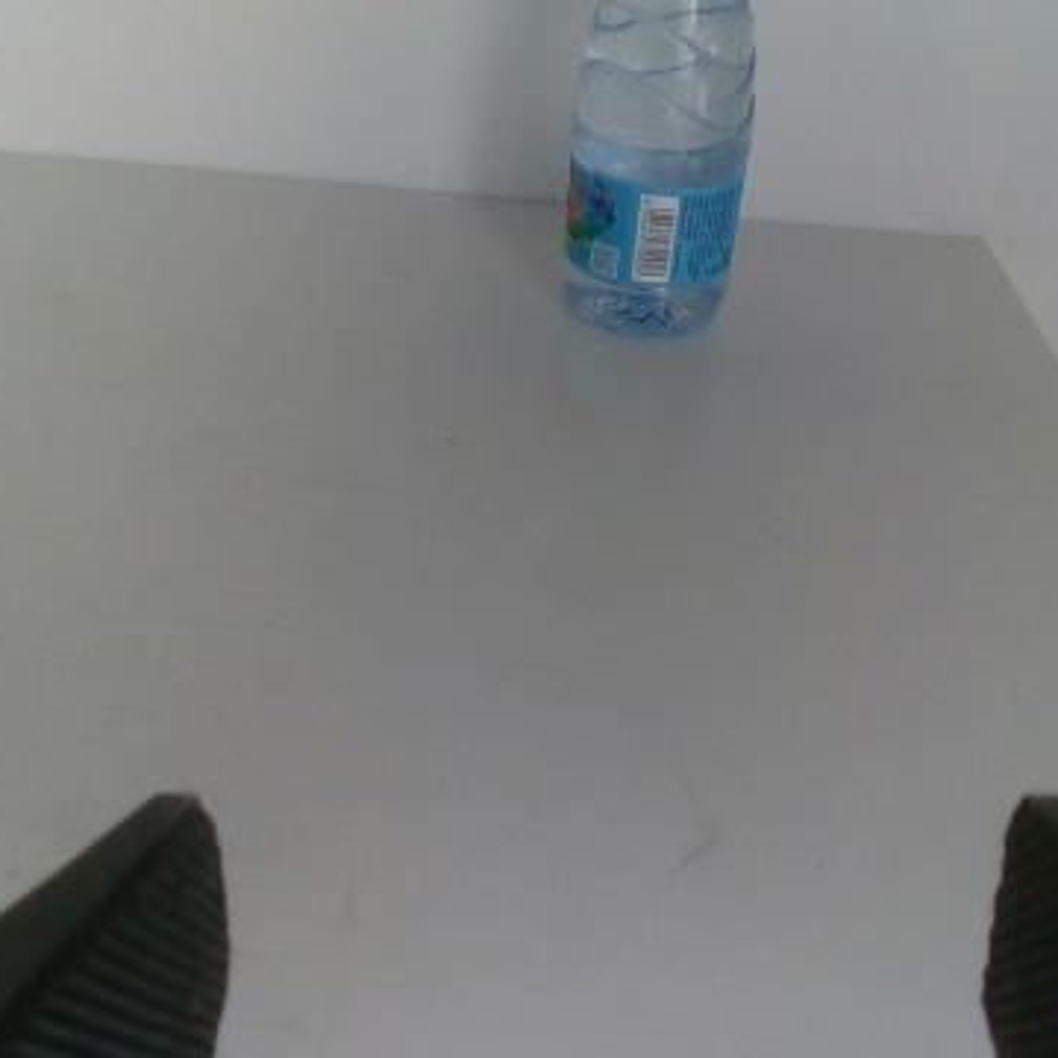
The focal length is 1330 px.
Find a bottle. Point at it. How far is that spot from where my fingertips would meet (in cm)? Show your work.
Where the fingertips would meet: pixel (619, 881), depth ≈ 11.9 cm
Bottle: pixel (668, 74), depth ≈ 46.8 cm
Forward = object depth - fingertip depth = 46.8 - 11.9 = 34.9 cm
Right of the fingertips ≈ 3.7 cm
Down from the fingertips ≈ -19.0 cm
Total distance = √(forward² + right² + down²) = √(34.9² + 3.7² + (-19.0)²) = 39.9 cm
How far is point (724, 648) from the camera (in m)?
0.378
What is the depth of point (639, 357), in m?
0.518
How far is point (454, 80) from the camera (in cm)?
60.4
